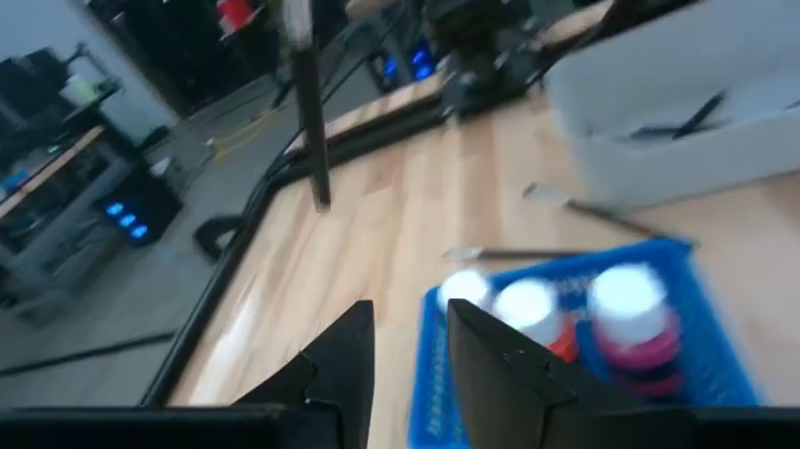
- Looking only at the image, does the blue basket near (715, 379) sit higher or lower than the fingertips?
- Lower.
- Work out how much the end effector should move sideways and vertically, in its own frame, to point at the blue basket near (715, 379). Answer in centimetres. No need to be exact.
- Right 14 cm, down 7 cm.
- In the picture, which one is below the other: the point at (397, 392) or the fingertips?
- The point at (397, 392).
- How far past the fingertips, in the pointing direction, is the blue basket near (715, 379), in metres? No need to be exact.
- 0.06 m.
